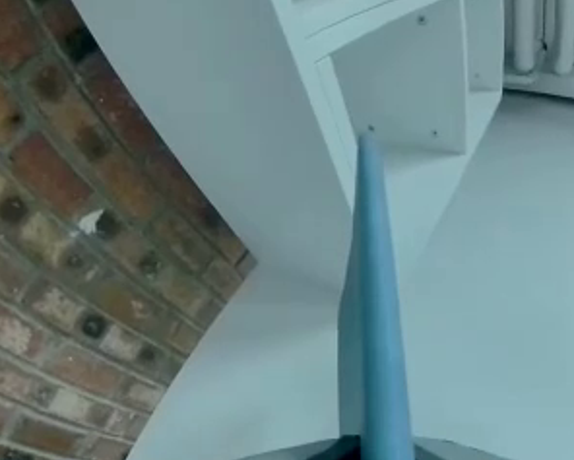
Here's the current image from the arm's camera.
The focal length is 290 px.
Point (x=158, y=70) or point (x=379, y=202): which one is nearer the camera?
Answer: point (x=379, y=202)
How far does point (x=445, y=129) lie from the point of view of this shot? Round it. Say it as you would aloud.
Answer: forty-four centimetres
If I drew a straight line from point (x=359, y=127) to point (x=450, y=140), how long would it be? Round it. Say it as you would aloud.
Answer: eighteen centimetres
What depth does the camera see point (x=324, y=286) at? Round it. Say it as you would aloud.
Answer: forty centimetres
i need the depth for point (x=359, y=127)
Round it. Say it as you would aloud.
Answer: fifty-seven centimetres
